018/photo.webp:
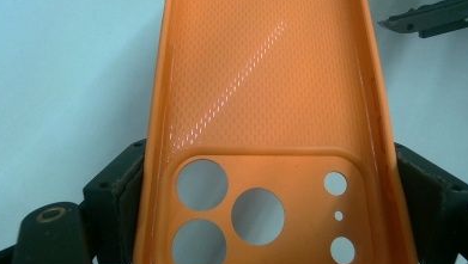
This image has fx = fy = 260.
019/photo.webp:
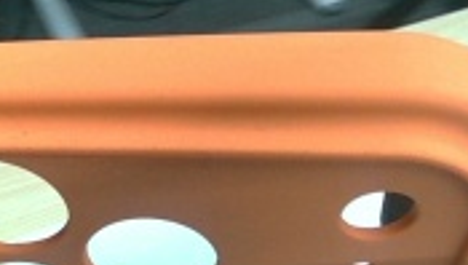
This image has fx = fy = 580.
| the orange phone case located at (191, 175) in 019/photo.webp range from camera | 0.062 meters |
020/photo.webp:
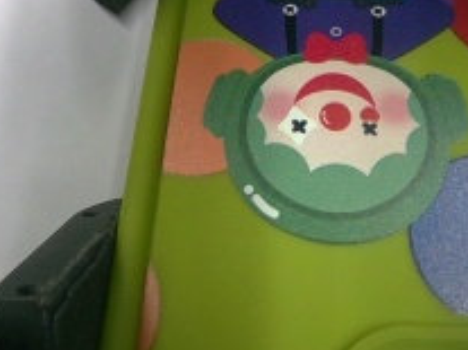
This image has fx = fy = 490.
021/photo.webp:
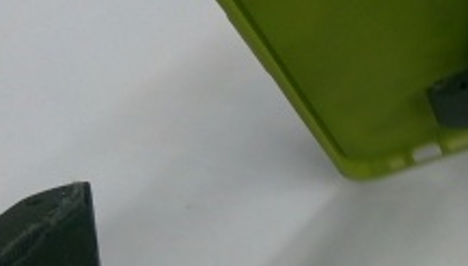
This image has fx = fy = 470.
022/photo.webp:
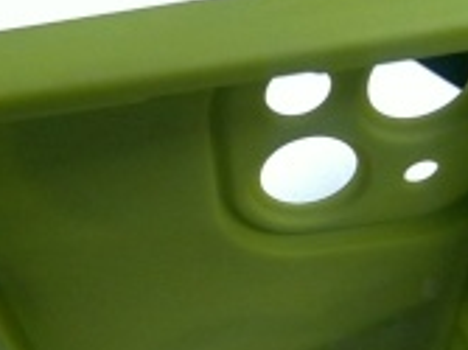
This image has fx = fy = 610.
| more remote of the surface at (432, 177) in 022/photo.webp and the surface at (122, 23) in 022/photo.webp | the surface at (432, 177) in 022/photo.webp |
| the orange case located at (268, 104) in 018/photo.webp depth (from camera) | 0.086 meters |
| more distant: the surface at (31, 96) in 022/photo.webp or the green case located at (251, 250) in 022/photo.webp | the green case located at (251, 250) in 022/photo.webp |
